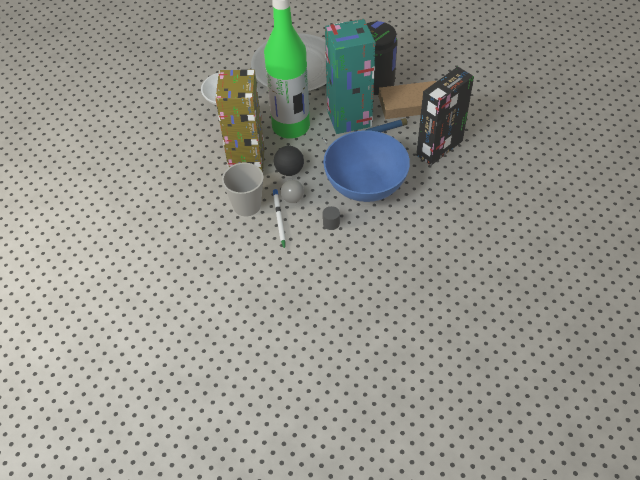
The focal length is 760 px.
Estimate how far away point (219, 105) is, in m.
1.292
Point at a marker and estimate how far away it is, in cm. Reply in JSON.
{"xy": [389, 125], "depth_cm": 149.0}
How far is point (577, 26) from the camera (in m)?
1.677
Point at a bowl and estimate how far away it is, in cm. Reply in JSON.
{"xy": [366, 165], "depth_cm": 143.7}
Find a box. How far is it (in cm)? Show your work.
Position in the image: (444, 115)
Edges: (435, 161), (451, 71)
Span in the image = √((451 - 435)² + (161 - 71)²) = 91 px
Actual span ≈ 17.3 cm
Distance from the camera = focal length · actual span / span in the image = 760 · 17.3 / 91 = 144.5 cm
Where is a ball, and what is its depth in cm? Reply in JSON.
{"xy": [292, 191], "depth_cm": 136.2}
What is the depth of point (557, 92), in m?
1.552
